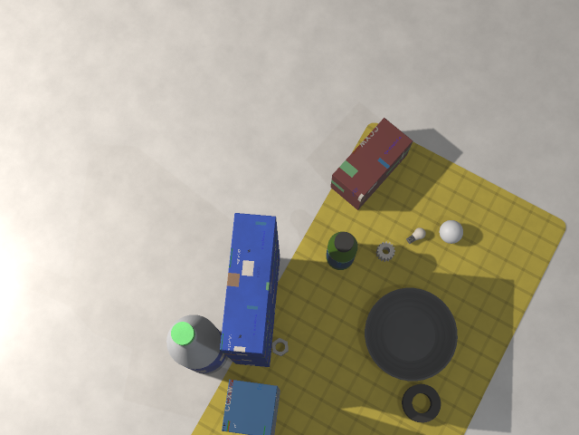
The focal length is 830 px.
> The bottle @ (341,250) or the box @ (251,290), which one's closer? Format: JSON
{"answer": "box"}
> In this picture, how far from the camera is the ball @ (450,231)? I need it in feet. Format: JSON
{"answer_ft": 4.5}
> For this image, determine the depth of the point at (34,292). I need it in feet. Format: JSON
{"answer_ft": 4.6}
> What's the z-distance of the point at (195,117) from the camera? I need it in feet. Format: JSON
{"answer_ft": 4.9}
> Is distance camera to the point at (435,403) smaller than 5.8 feet? Format: JSON
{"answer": true}
> Please estimate how far the box @ (251,290) lies from the bottle @ (341,250). I need it in feet. Format: JSON
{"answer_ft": 0.8}
